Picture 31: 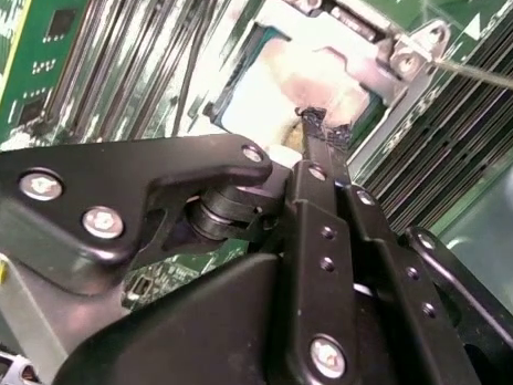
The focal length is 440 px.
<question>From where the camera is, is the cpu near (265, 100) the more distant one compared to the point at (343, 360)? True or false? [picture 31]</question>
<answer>True</answer>
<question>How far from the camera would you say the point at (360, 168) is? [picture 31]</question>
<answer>The distance between the lens and the point at (360, 168) is 6.9 inches.</answer>
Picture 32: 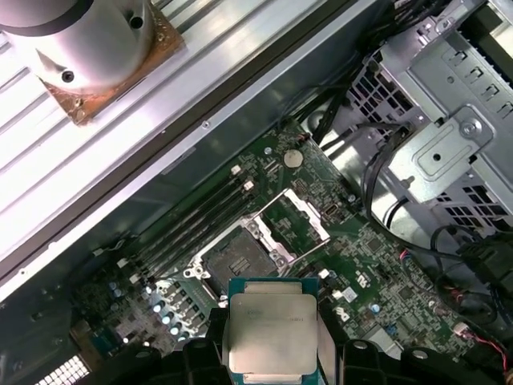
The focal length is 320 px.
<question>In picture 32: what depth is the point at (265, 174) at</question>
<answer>Along the camera's viewing axis, the point at (265, 174) is 13.3 inches out.</answer>
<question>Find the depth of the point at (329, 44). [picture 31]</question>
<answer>From where the picture was taken, the point at (329, 44) is about 5.6 inches away.</answer>
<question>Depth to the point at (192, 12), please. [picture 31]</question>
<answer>The point at (192, 12) sits 5.7 inches from the camera.</answer>
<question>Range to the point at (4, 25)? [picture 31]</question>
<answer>Looking through the camera, the point at (4, 25) is about 6.0 inches away.</answer>
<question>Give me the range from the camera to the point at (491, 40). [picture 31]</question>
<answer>The point at (491, 40) sits 5.7 inches from the camera.</answer>
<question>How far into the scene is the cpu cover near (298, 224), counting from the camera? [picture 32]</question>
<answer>The distance from the camera to the cpu cover near (298, 224) is 13.1 inches.</answer>
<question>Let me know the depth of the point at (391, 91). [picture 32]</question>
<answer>The z-distance from the camera to the point at (391, 91) is 10.8 inches.</answer>
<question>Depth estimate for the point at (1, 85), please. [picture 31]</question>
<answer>Seen from the camera, the point at (1, 85) lies at a depth of 5.1 inches.</answer>
